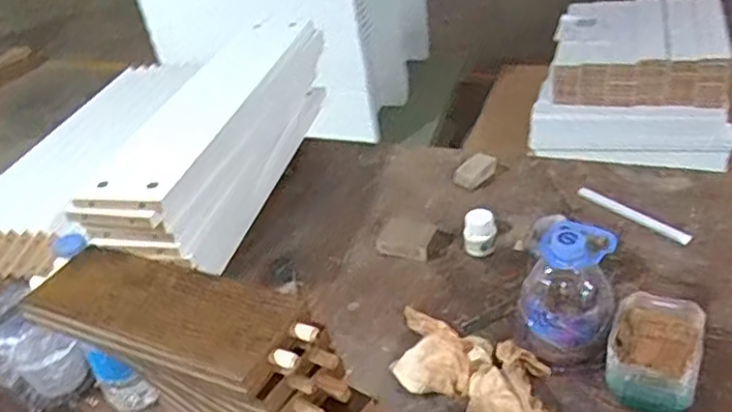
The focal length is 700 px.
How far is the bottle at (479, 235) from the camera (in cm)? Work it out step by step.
Endpoints: (479, 207), (479, 257)
Physical size ~ 6.3 cm
Apparent size = 257 - 207 = 50 px
Depth = focal length * physical size / apparent size = 700 * 6.3 / 50 = 88.2 cm
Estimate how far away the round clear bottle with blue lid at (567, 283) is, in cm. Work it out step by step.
Endpoints: (565, 218), (565, 366)
Physical size ~ 15.1 cm
Apparent size = 366 - 218 = 148 px
Depth = focal length * physical size / apparent size = 700 * 15.1 / 148 = 71.4 cm
